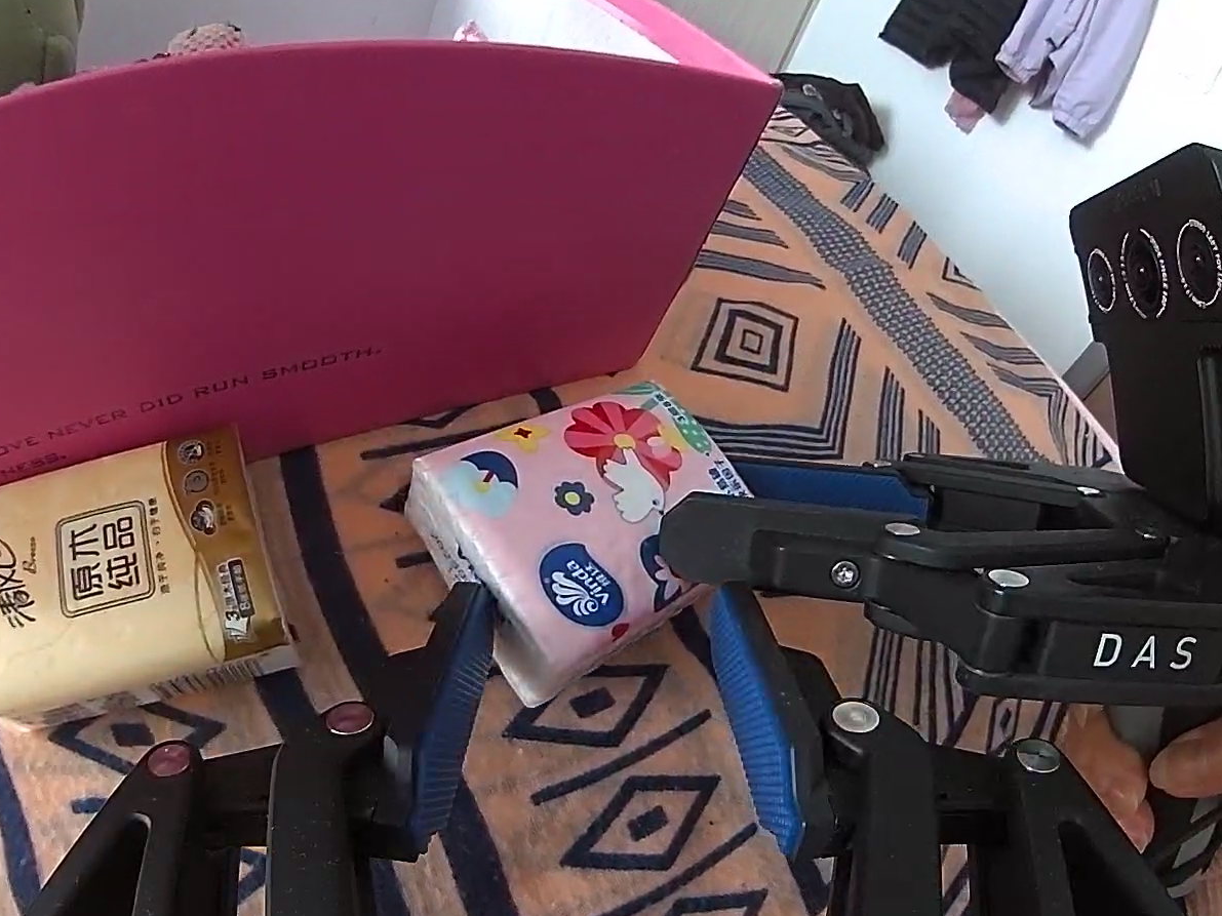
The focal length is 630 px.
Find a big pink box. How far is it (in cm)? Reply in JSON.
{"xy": [242, 260], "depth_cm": 10.1}
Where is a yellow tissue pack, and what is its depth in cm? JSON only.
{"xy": [119, 588], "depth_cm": 9.4}
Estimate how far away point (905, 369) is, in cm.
27.7
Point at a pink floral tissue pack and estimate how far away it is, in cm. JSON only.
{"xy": [570, 526], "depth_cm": 12.8}
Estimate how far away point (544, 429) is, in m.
0.141
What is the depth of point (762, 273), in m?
0.281
